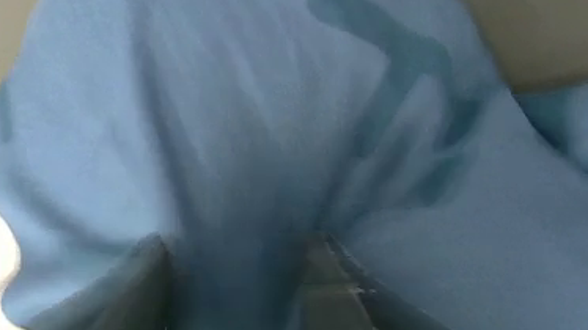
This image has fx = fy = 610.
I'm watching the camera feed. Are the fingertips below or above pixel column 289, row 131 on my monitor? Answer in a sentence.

The fingertips appear below pixel column 289, row 131 in the picture.

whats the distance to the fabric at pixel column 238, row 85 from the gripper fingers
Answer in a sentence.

That's about 1.6 inches.

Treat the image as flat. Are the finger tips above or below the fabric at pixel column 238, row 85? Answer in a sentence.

The finger tips appear below the fabric at pixel column 238, row 85 in the image.

